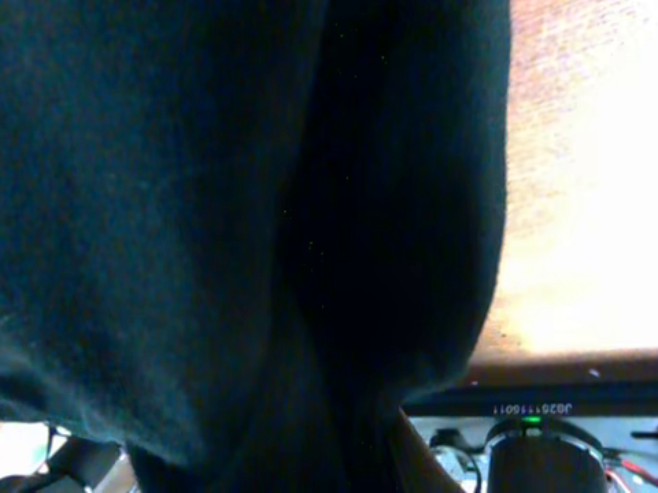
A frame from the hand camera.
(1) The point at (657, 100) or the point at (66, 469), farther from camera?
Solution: point at (66, 469)
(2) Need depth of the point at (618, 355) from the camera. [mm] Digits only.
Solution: 245
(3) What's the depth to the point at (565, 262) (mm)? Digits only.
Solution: 226
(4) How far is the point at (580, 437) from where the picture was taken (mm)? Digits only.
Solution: 243
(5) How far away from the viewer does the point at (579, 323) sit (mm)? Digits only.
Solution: 243
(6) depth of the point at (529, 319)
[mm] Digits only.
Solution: 254
